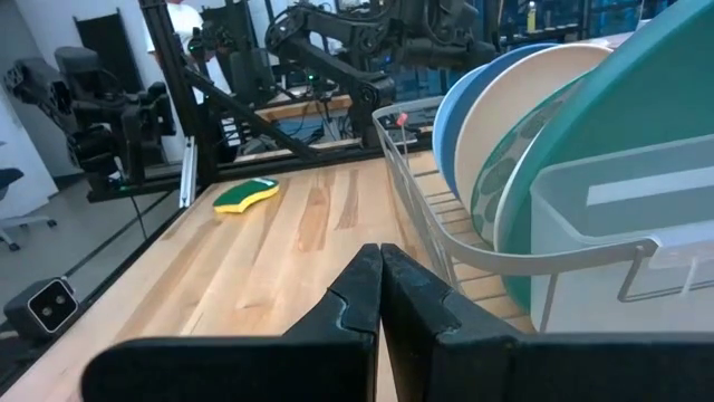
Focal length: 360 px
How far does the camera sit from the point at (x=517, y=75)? ~0.315m
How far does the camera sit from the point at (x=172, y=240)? ~0.556m
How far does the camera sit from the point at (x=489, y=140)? ~0.338m
